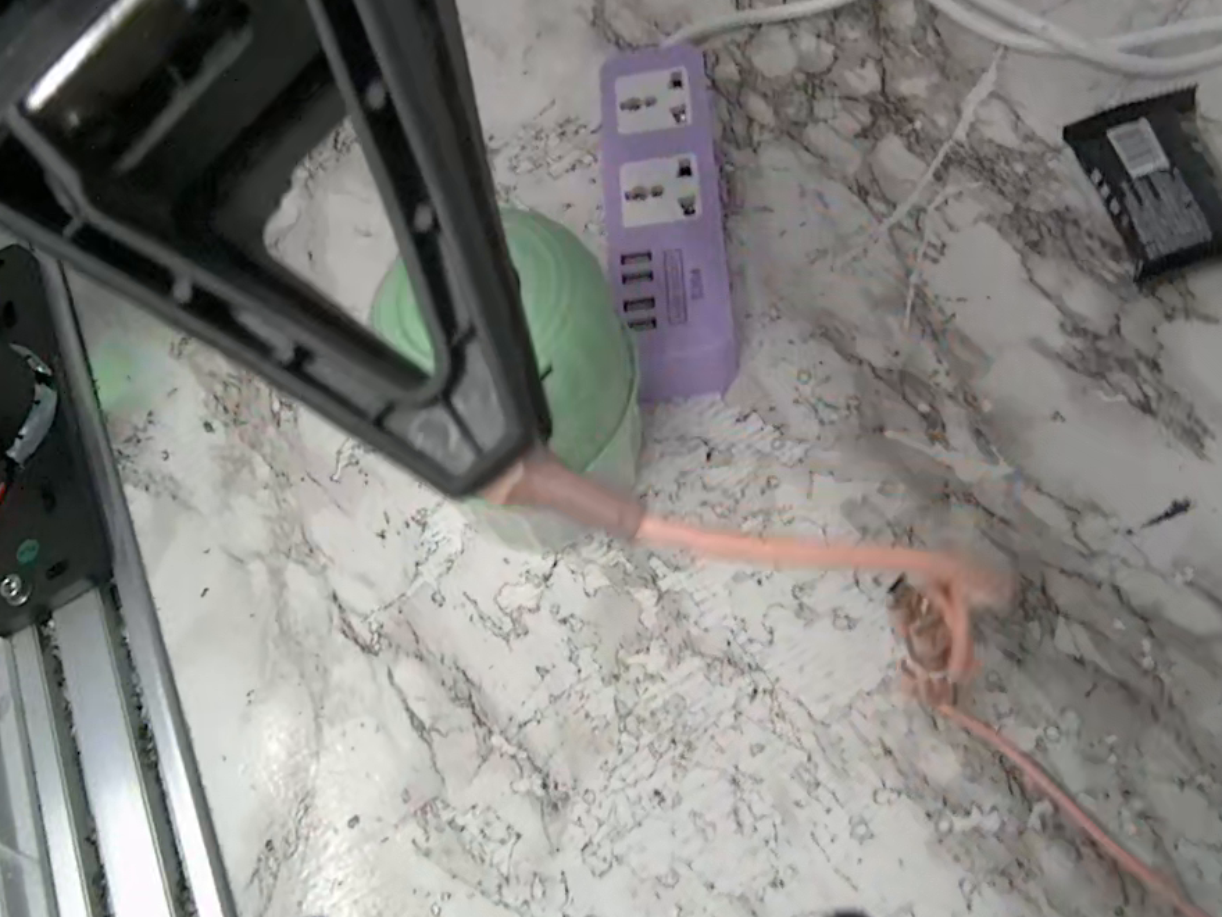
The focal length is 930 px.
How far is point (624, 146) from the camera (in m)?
0.425
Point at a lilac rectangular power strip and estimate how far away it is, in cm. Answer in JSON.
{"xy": [660, 149], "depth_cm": 42.0}
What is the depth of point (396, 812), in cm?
34.4
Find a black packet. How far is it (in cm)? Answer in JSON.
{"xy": [1140, 149], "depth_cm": 38.7}
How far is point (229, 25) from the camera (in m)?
0.123
